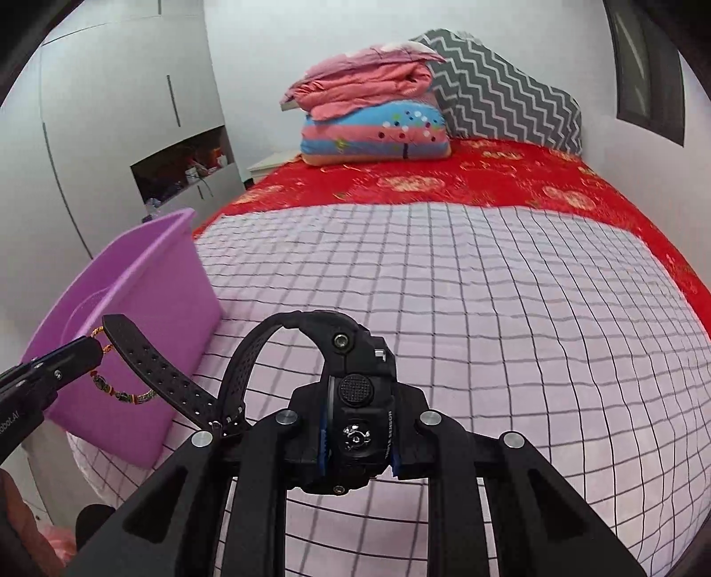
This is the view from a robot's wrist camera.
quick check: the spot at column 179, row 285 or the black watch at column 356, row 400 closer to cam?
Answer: the black watch at column 356, row 400
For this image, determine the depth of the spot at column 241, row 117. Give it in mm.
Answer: about 1764 millimetres
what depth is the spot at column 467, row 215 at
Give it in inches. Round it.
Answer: about 24 inches
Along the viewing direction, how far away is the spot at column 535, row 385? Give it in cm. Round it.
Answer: about 27 centimetres
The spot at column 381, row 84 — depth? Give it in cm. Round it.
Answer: about 82 centimetres
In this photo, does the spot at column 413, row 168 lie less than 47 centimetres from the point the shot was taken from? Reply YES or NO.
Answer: NO
